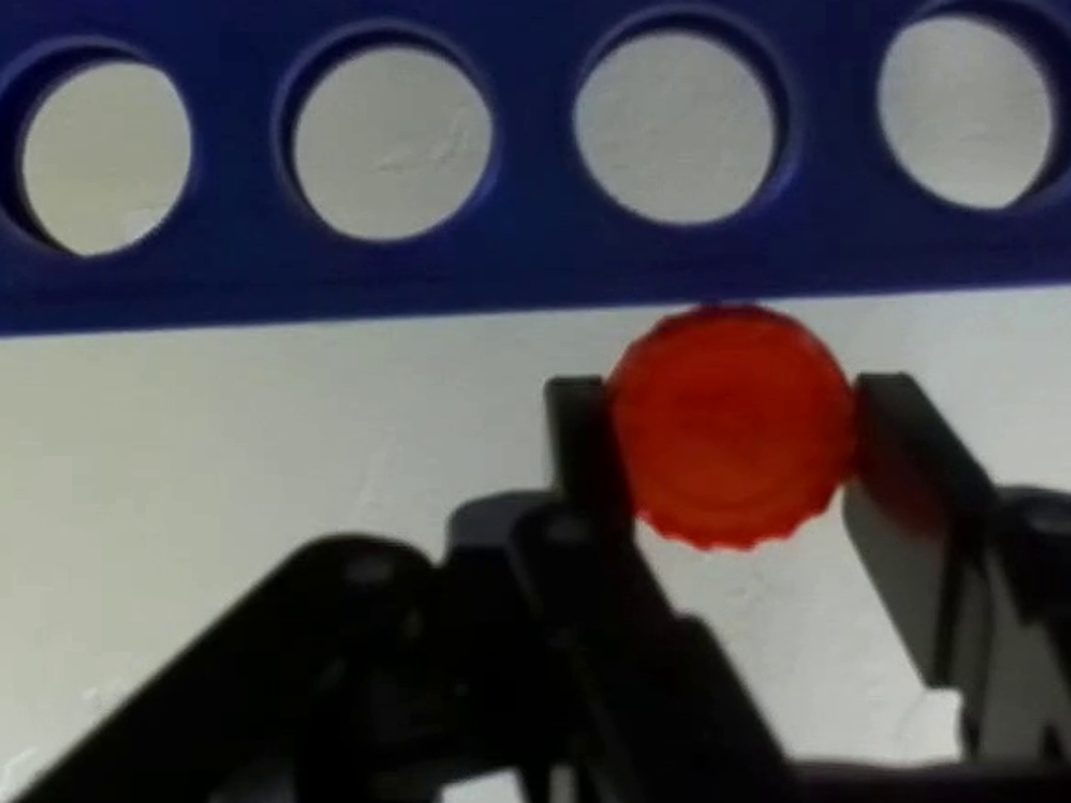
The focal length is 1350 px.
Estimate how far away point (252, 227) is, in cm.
15.6
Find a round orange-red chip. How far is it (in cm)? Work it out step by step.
Position in the image: (728, 381)
Opposite edges: (704, 309), (767, 539)
Size in the image = √((767 - 704)² + (539 - 309)²) = 238 px
Actual size ≈ 2.8 cm
Depth = focal length · actual size / size in the image = 1350 · 2.8 / 238 = 15.9 cm
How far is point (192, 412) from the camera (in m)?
0.295
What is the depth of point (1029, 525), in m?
0.126
